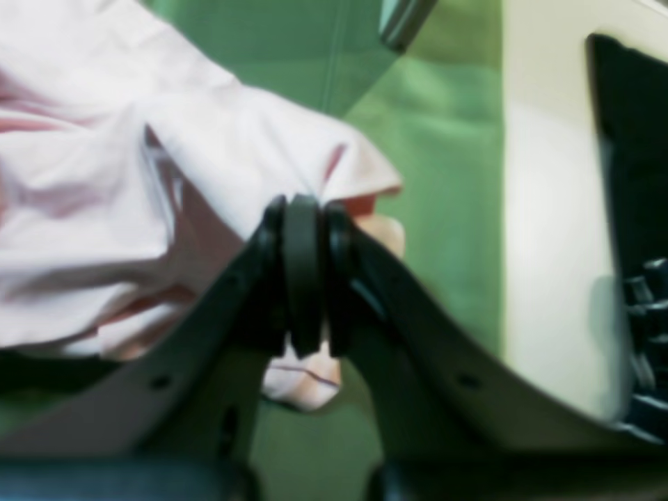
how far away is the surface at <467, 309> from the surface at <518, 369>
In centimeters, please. 6.3 centimeters
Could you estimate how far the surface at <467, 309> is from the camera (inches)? 11.3 inches
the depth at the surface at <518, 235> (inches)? 12.5 inches
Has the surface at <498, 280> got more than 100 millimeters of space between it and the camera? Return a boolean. true
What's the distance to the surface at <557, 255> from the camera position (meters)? 0.329 meters
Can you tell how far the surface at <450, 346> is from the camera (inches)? 2.6 inches
